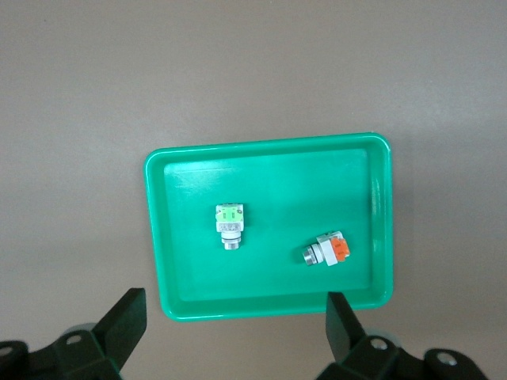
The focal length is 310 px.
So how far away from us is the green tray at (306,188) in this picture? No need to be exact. approximately 45 centimeters
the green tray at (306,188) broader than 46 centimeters nope
